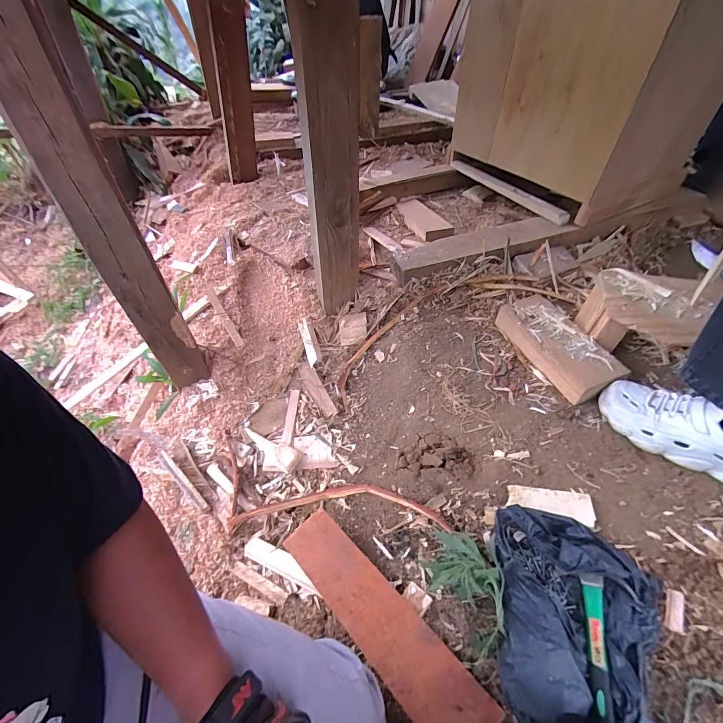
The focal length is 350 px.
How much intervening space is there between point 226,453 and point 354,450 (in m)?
0.315

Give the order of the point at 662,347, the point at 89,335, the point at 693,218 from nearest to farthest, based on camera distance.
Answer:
the point at 662,347 < the point at 693,218 < the point at 89,335

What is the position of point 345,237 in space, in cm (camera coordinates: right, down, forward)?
(-3.9, -30.1, 83.9)

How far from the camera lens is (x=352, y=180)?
0.748 metres

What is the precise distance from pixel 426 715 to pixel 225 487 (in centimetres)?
56.2

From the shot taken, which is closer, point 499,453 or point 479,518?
point 479,518

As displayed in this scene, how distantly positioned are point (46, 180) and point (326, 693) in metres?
0.817

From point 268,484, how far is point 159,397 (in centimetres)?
46.9

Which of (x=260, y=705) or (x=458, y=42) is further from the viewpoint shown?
(x=458, y=42)

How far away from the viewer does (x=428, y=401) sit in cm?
78.5

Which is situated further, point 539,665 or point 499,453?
point 499,453

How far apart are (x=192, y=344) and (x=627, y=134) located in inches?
47.02

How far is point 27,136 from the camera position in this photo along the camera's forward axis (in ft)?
1.655

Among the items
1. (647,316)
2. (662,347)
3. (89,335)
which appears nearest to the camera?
(647,316)

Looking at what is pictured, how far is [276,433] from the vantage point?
852 millimetres

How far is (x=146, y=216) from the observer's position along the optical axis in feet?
6.267

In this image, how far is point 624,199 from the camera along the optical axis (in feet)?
3.373

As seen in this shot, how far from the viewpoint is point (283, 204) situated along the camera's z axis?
4.381 ft

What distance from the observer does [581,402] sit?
0.701 meters

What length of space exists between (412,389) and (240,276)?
0.605 metres

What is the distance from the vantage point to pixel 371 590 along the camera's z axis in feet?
1.836

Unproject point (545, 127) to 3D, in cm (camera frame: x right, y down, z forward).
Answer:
(52.4, -66.6, 98.5)

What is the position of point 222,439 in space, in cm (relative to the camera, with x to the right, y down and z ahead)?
(-34.1, 19.1, 84.7)
